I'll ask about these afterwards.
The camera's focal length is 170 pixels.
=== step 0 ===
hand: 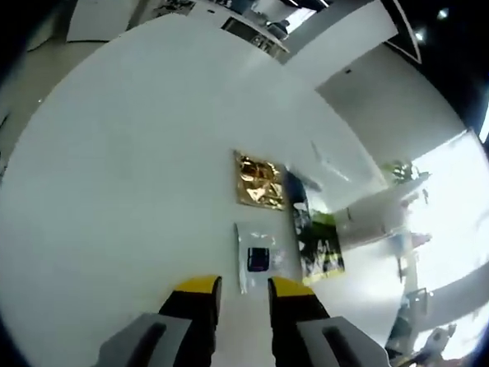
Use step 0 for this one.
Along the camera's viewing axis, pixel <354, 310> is 20 centimeters out.
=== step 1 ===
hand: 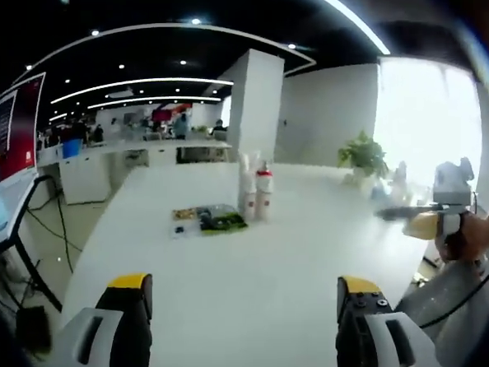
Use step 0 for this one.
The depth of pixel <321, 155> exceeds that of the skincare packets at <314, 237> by 16 centimeters.
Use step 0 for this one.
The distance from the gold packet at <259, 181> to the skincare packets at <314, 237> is 10 centimeters.
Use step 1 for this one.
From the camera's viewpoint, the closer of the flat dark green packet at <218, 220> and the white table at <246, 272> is the white table.
